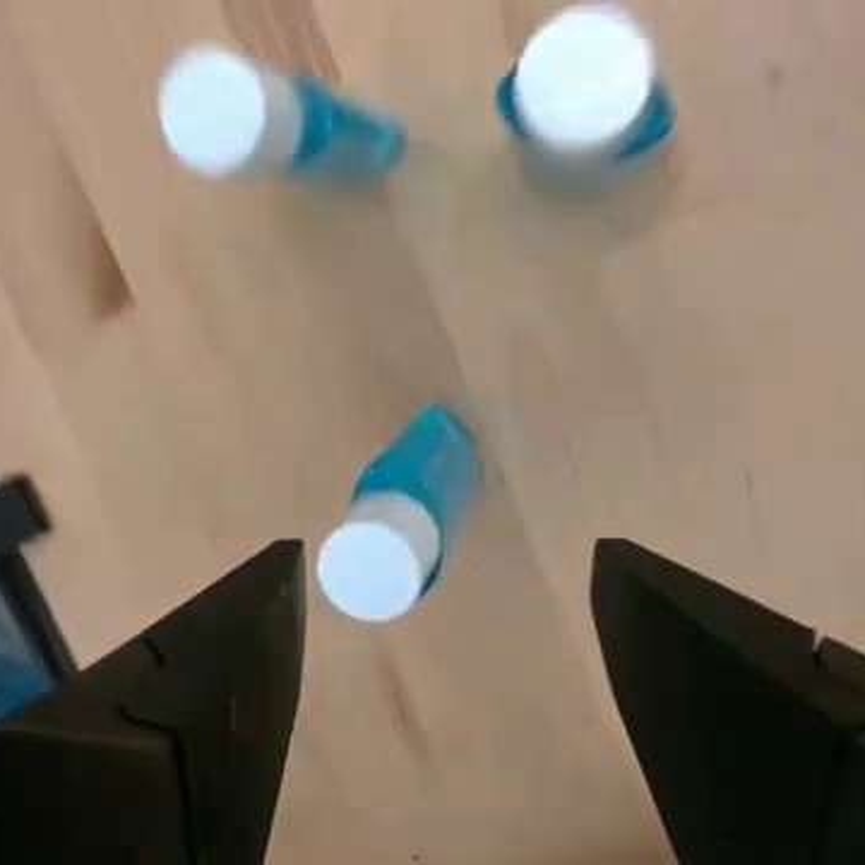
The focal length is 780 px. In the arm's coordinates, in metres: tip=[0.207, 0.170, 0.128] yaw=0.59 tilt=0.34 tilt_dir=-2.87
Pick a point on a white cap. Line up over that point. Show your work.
White cap: at (229, 106)
Spot straight below the gripper: (554, 388)
Error right in the picture ≈ -0.053 m
Error up in the picture ≈ 0.068 m
Picture right, in the arm's axes = (cos(yaw), sin(yaw)) = (cos(0.59), sin(0.59)) = (0.831, 0.556)
Picture up, in the arm's axes = (-sin(yaw), cos(yaw)) = (-0.556, 0.831)
Move = error right × picture right + error up × picture up = -0.053 × (0.831, 0.556) + 0.068 × (-0.556, 0.831) = (-0.082, 0.027) m
New position = tip + move = (0.207, 0.170) + (-0.082, 0.027) = (0.125, 0.197) m
Length of the move = √((-0.082)² + 0.027²) = 0.086 m
Already lined up (within 0.02 m)? 0.086 ≥ 0.02, so no
